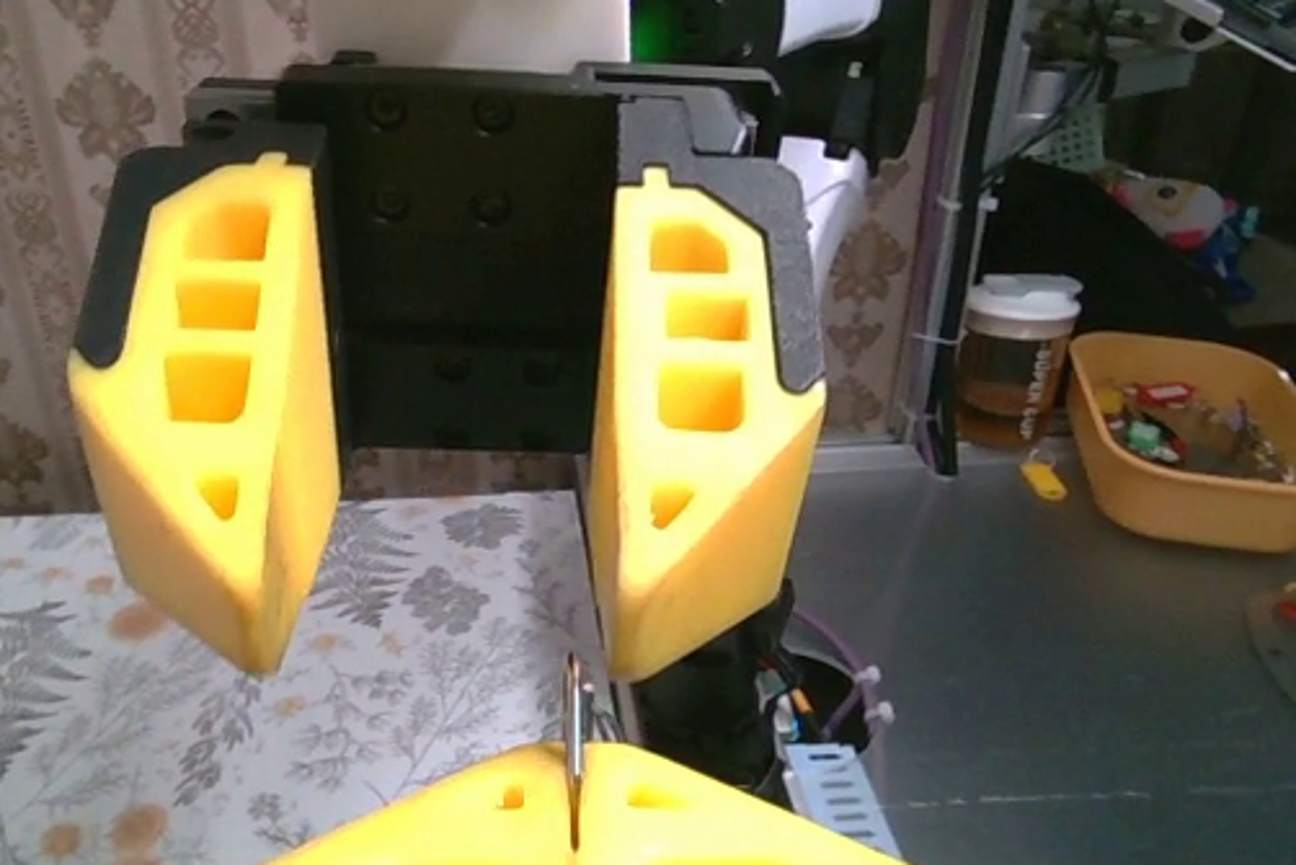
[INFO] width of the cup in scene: 82 millimeters
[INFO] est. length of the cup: 145 millimeters
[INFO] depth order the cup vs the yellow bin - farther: the cup
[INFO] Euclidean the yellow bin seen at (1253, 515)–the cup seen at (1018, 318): 214 millimeters
